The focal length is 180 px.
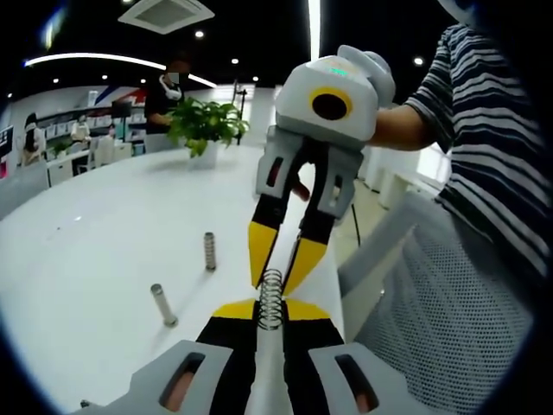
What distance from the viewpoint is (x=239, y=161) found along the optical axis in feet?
3.191

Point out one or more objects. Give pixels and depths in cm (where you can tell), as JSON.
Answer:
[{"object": "mesh chair", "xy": [431, 303]}, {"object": "bare pin", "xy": [162, 304], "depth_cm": 12.9}, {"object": "spring", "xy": [271, 298], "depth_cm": 11.9}]

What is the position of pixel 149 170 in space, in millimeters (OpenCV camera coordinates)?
(-541, -189, 650)

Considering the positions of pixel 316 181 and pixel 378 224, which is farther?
pixel 378 224

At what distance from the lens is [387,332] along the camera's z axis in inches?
6.11

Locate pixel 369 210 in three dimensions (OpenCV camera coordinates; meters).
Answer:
(1.639, -0.065, 2.866)

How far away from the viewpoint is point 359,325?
0.659 feet

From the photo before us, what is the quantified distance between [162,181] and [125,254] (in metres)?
0.391

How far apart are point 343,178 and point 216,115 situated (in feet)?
2.364

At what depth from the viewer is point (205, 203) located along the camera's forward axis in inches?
16.70

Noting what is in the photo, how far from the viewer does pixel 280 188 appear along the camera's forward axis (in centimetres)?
13.6

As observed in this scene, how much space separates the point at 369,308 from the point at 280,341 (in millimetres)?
138

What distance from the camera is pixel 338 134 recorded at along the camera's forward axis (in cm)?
12.3

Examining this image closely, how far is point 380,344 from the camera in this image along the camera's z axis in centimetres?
14.9

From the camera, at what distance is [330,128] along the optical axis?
11.9 centimetres

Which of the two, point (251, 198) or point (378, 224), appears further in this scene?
point (251, 198)

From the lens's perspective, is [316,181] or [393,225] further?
[393,225]

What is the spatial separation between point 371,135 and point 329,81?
0.052m
